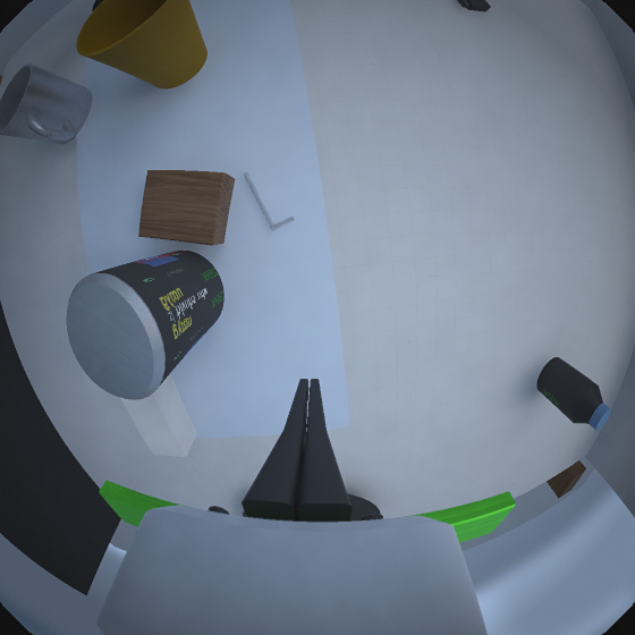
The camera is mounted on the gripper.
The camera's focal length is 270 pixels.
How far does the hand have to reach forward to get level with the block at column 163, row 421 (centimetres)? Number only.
5.2
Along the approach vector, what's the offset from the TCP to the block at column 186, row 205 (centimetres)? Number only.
6.5
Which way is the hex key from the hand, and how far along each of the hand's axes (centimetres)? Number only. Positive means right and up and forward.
(-3.8, 9.3, 9.2)
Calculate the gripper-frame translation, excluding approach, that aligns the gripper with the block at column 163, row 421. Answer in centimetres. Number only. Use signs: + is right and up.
(-14.3, -8.7)
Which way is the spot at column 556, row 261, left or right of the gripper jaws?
right
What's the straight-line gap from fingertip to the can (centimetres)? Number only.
8.7
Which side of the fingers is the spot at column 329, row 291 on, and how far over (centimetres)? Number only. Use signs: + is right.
1.2
